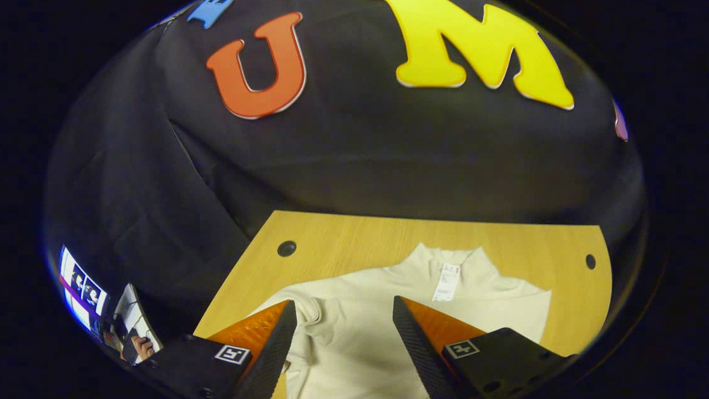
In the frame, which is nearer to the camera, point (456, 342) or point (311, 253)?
point (456, 342)

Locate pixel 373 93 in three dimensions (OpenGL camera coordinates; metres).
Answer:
(0.036, 0.219, -0.321)

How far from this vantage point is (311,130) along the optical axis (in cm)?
40.2

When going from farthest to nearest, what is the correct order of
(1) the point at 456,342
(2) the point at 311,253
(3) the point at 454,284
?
(2) the point at 311,253
(3) the point at 454,284
(1) the point at 456,342

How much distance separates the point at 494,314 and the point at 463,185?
335 millimetres

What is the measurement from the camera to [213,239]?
0.679 metres

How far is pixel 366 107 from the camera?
344 millimetres

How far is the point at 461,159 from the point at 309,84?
35.4 cm

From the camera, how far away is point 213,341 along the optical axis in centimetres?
6.1

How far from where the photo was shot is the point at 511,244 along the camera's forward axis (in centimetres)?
40.8

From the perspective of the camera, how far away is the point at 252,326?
90mm

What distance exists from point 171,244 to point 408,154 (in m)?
0.977

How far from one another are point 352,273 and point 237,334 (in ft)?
1.111

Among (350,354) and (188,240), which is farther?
(188,240)

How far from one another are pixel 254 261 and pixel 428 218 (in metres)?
0.499

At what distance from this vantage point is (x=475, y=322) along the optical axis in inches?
10.34

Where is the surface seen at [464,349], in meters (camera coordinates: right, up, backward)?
(0.053, -0.076, -0.058)

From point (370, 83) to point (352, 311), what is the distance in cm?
47.8

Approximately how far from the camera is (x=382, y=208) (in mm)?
529

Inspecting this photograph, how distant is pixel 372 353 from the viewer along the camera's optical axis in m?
0.249

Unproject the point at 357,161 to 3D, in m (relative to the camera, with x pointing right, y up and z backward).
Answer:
(0.007, 0.094, -0.439)

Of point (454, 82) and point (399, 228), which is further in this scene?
point (399, 228)

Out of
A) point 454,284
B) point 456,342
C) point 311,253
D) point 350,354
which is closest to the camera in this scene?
point 456,342
